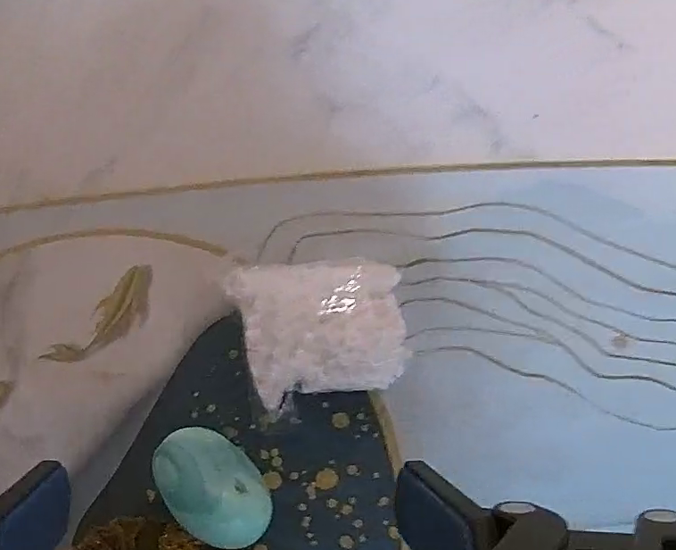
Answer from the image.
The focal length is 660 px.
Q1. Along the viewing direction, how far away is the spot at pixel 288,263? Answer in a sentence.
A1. The camera's distance to the spot at pixel 288,263 comes out to 24.7cm.

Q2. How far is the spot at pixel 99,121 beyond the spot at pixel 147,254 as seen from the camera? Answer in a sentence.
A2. Taking the spot at pixel 147,254 as the reference, the spot at pixel 99,121 is farther away by 5.2cm.

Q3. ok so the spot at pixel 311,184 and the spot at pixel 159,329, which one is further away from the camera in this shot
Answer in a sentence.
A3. Of the two, the spot at pixel 311,184 and the spot at pixel 159,329, the farther is the spot at pixel 311,184.

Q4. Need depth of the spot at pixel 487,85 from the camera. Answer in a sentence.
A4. From the lens, the spot at pixel 487,85 is about 30.0cm away.

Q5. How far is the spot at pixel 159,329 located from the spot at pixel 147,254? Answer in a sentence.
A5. The Euclidean distance from the spot at pixel 159,329 to the spot at pixel 147,254 measures 3.6cm.

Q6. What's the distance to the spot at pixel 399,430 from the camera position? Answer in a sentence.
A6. The distance between the lens and the spot at pixel 399,430 is 20.6cm.

